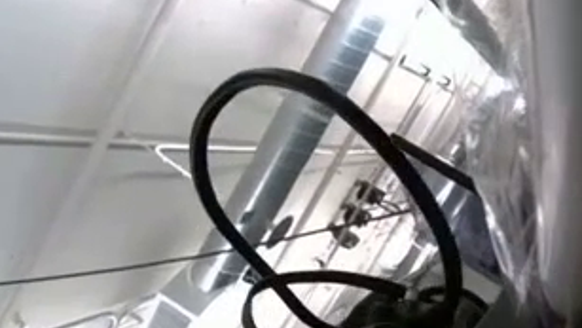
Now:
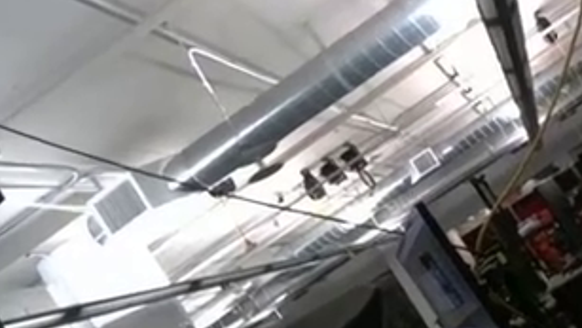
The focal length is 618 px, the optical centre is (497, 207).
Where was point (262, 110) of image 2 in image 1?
[255, 180]
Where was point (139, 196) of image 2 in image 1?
[179, 311]
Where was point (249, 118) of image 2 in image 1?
[246, 194]
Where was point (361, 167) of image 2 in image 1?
[380, 199]
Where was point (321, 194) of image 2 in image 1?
[354, 241]
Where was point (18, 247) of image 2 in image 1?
out of view
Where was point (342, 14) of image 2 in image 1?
[287, 53]
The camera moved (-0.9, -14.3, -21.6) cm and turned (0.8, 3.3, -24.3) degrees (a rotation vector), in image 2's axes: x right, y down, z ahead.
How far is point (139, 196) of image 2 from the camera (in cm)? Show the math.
In image 1: (179, 311)
Lens distortion: small
Without the rotation = (179, 311) rotated by (-0.8, -3.3, 24.3) degrees = (116, 171)
Parallax in y = 171 - 196 = -25 px
Pixels from centre = 171 - 207 = -36 px
Depth = (focal length × move down - pixels from centre × move ahead) / parallax = (618 × (-14.3) - (-36) × (-21.6)) / (-25) = (-8837.4 - 777.6) / (-25) = -9615 / (-25) = 384.6 cm
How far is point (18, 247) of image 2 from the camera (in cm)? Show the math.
In image 1: out of view, so can't triangulate
Depth ≈ 398.1 cm
